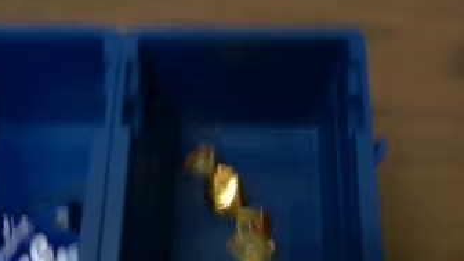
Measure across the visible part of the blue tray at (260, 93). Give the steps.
True size ≈ 9.6 cm
Opposite edges: (102, 233), (379, 233)
Size in the image = 379 − 102 = 277 px
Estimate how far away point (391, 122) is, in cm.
26.7
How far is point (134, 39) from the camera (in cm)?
18.2
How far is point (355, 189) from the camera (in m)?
0.170
